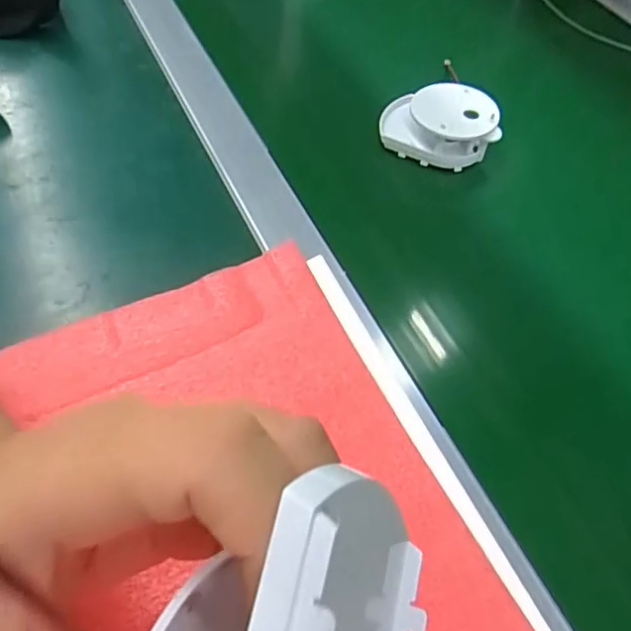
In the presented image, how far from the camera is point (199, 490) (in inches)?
3.89

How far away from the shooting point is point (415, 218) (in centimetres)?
103.9

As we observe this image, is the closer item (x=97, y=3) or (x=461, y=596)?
(x=461, y=596)

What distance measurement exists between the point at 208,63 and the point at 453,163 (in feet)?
0.747

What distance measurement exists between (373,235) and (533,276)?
0.304m

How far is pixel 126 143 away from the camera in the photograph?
1.456 ft

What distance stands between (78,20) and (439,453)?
499 millimetres

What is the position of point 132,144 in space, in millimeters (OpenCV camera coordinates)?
(-137, -128, 444)

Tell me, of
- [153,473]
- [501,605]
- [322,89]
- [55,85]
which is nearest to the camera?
[153,473]

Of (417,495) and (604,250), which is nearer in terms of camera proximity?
(417,495)

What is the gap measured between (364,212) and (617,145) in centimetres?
43.6

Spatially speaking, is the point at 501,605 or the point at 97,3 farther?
the point at 97,3

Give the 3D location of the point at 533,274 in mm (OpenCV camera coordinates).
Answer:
(343, -64, 931)

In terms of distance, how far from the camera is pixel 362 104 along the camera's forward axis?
1.011 m

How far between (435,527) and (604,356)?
2.310 ft

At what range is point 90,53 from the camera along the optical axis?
51.2 centimetres

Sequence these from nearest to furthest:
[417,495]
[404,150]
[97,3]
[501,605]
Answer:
[501,605]
[417,495]
[404,150]
[97,3]

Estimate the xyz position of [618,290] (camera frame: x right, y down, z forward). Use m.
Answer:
(0.438, -0.036, 0.854)

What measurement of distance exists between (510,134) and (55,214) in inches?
27.89

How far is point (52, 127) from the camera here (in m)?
0.457

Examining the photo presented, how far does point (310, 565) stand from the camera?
9.5cm

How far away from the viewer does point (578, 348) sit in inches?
35.48

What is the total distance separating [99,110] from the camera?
1.534 ft
